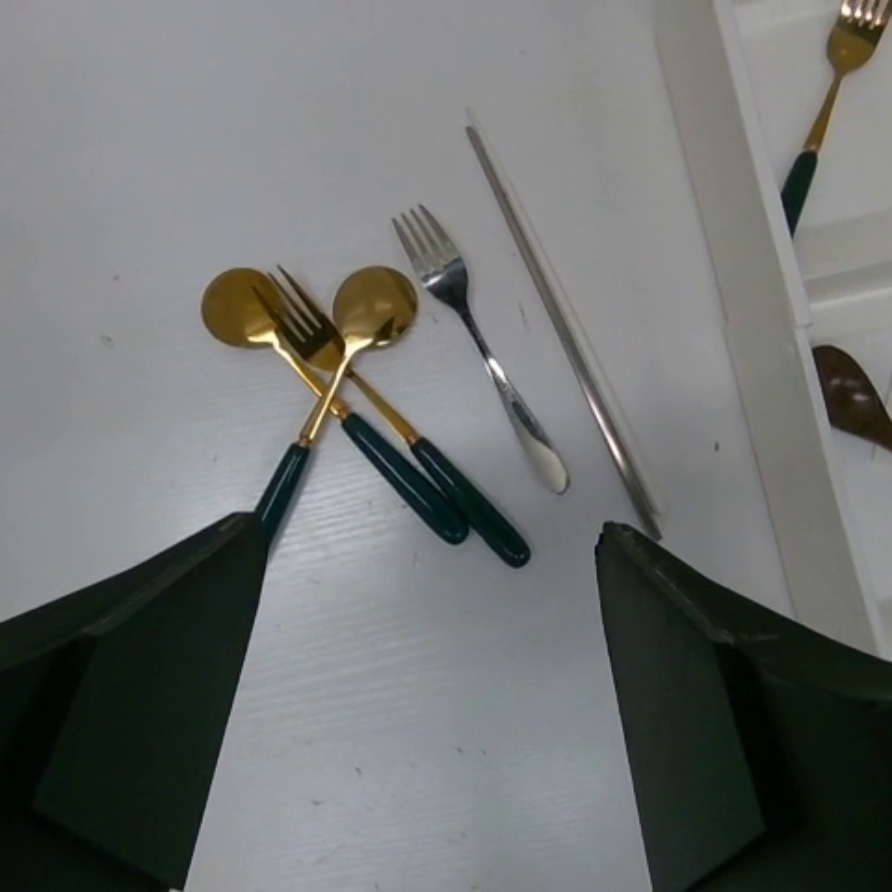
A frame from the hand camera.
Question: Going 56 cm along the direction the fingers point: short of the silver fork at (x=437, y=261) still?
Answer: No.

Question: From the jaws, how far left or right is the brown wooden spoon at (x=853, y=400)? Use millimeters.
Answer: 199 mm right.

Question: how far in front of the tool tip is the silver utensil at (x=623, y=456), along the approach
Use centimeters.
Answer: 15 cm.

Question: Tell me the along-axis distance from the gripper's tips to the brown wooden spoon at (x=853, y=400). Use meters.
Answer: 0.16 m.

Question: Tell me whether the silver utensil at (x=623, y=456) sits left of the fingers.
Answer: No.

